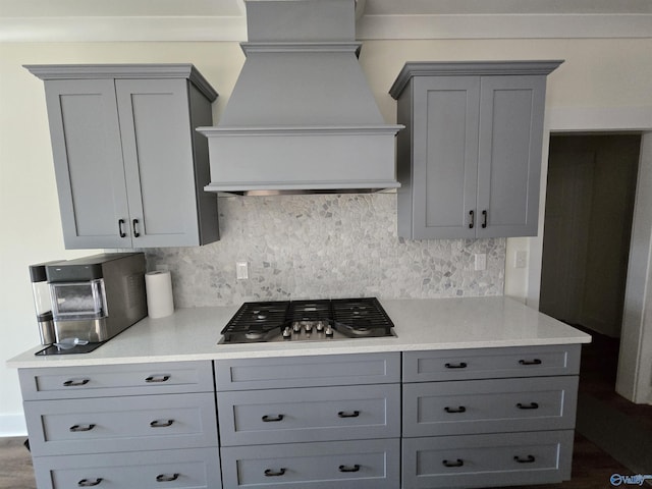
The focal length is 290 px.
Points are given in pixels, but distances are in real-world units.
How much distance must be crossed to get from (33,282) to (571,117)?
134 inches

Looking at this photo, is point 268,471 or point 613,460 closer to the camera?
point 268,471

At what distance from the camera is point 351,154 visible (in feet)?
4.91

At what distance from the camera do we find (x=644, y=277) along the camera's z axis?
7.20ft

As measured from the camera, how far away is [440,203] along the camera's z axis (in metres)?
1.74

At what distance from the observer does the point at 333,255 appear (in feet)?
6.83

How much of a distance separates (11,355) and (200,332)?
5.37ft

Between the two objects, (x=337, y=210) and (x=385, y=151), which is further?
(x=337, y=210)

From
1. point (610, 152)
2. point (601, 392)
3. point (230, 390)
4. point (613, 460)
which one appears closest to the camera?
point (230, 390)

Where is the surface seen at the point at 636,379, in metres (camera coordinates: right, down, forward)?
(2.47, 1.07, 2.31)

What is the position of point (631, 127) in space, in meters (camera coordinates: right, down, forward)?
(2.11, -0.81, 2.01)

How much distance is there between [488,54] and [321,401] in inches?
96.1

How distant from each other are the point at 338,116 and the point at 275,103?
0.34 meters

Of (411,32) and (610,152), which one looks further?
(610,152)

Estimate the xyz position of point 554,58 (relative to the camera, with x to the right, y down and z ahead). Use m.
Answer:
(1.57, -1.28, 1.99)

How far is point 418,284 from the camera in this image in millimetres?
2131

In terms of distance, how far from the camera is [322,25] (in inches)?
63.4

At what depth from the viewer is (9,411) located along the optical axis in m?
2.16

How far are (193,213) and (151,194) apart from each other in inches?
10.1

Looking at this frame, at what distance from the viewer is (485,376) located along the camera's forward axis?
1.50 m

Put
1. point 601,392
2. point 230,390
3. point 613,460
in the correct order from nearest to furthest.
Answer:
point 230,390 < point 613,460 < point 601,392

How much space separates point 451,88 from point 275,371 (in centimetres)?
181

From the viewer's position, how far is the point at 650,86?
6.57 feet
